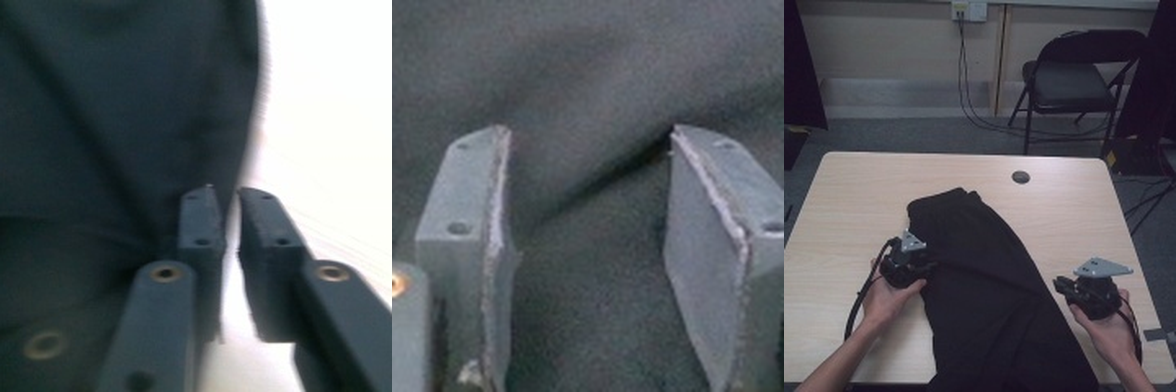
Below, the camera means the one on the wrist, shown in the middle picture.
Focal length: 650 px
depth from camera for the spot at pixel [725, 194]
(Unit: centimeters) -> 8.9 cm from the camera.
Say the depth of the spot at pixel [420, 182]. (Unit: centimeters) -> Roughly 14.0 cm from the viewpoint.
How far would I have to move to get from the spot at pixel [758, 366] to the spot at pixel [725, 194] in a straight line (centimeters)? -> approx 2.2 cm
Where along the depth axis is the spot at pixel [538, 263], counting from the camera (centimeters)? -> It's roughly 13.7 cm from the lens.
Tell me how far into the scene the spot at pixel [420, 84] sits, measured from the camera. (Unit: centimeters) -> 14.7 cm, roughly.
